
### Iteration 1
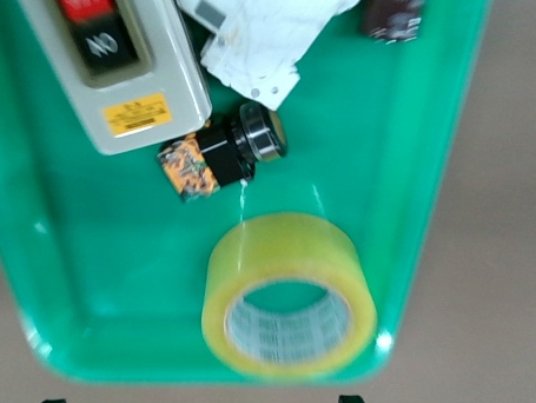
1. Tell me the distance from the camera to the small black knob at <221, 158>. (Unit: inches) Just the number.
9.8

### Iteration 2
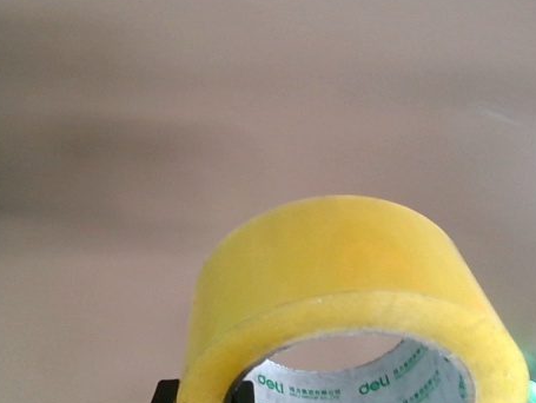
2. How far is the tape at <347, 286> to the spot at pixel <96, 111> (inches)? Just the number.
12.2
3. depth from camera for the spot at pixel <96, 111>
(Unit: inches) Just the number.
14.3
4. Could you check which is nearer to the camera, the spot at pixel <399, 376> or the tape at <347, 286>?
tape at <347, 286>
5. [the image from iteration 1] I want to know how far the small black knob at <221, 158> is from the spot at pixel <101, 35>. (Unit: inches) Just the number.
3.4

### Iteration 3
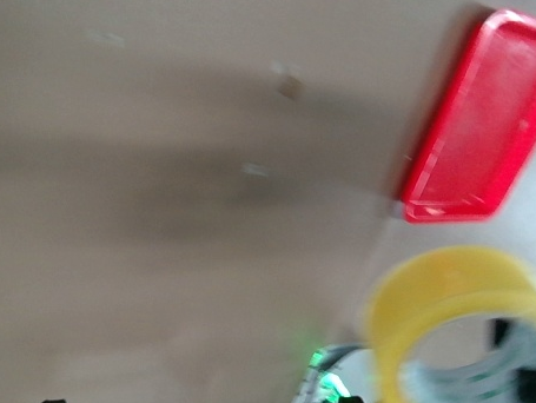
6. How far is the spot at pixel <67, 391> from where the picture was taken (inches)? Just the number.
25.0
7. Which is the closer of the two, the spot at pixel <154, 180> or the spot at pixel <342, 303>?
spot at pixel <154, 180>

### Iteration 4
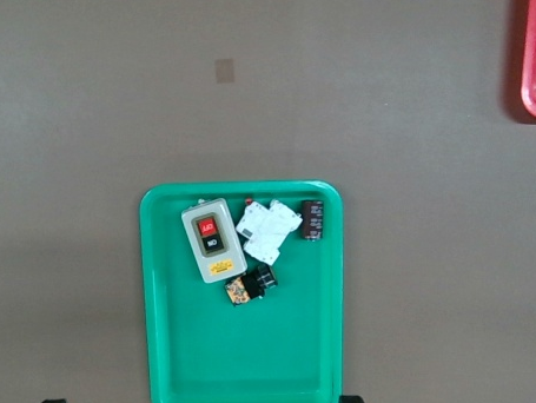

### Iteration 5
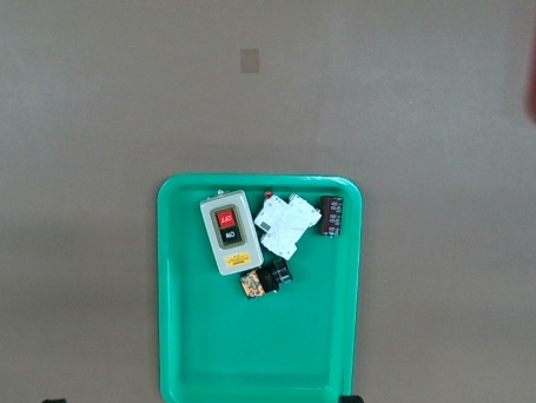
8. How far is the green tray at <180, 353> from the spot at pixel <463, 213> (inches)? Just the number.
17.1
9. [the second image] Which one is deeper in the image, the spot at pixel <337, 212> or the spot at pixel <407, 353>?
spot at pixel <407, 353>
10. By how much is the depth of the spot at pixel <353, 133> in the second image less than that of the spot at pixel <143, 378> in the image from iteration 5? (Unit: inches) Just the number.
7.5
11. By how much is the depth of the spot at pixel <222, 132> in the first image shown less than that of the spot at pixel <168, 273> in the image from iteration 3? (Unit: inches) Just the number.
15.0
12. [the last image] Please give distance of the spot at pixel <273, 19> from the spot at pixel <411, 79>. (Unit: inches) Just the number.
7.6
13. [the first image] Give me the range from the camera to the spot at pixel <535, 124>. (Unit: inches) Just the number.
11.1
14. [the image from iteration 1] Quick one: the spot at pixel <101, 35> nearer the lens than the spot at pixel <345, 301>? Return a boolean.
true
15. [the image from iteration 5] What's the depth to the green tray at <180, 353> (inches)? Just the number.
24.6
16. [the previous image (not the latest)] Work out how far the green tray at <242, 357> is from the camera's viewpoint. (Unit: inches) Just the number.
25.1
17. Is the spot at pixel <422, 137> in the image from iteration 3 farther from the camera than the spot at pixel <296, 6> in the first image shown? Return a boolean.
true
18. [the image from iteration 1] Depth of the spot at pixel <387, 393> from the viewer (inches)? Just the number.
16.4
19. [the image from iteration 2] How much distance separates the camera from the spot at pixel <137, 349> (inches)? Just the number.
19.8
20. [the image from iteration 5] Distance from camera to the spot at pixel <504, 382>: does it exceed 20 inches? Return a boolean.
true
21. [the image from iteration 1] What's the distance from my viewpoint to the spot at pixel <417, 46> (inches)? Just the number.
9.6
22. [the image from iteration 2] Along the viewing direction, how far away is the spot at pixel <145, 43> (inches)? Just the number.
13.8
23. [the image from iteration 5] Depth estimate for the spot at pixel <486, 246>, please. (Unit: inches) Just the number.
25.3
